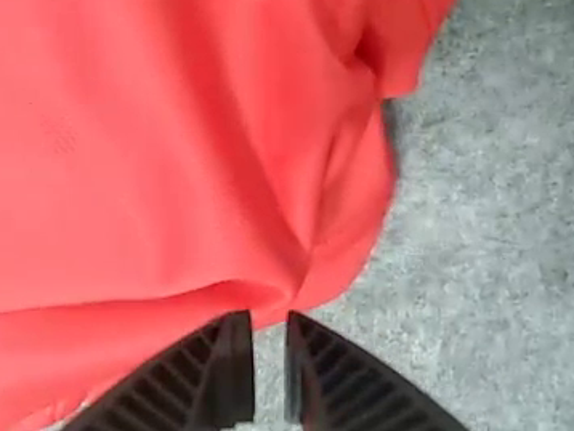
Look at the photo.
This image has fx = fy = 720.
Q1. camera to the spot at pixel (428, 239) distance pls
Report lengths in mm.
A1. 231 mm

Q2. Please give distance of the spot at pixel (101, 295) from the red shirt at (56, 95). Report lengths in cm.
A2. 4.9 cm

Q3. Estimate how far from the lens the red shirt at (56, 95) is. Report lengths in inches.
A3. 6.5 in

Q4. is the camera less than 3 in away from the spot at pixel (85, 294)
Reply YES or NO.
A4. NO

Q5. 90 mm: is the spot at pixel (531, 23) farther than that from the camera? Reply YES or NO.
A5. YES

